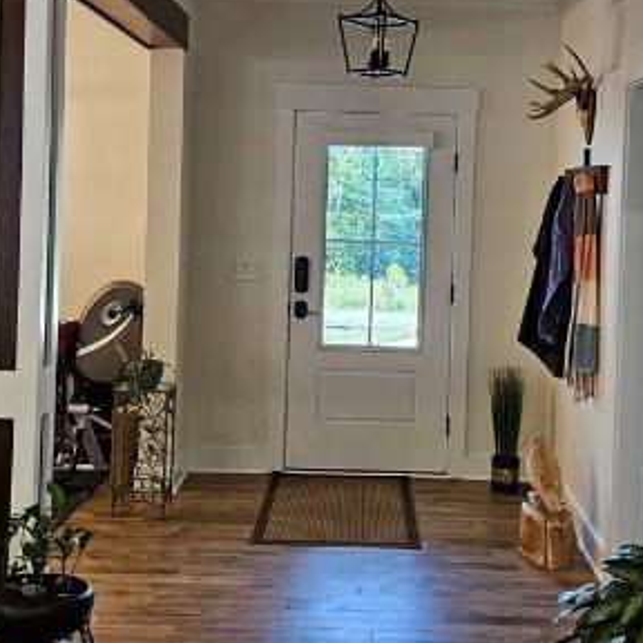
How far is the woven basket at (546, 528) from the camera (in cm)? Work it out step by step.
Edge pixels: (533, 493), (533, 566)
Real size ≈ 29.1 cm
Size in pixels = 566 − 493 = 73 px
Focal length ≈ 1220 px
Distance from the camera = focal length × real size / size in pixels = 1220 × 29.1 / 73 = 486.3 cm
